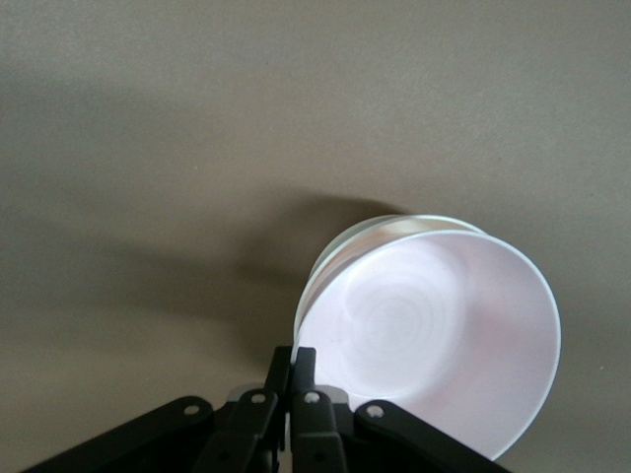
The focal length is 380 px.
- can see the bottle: No
- white bowl in view: Yes
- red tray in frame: No
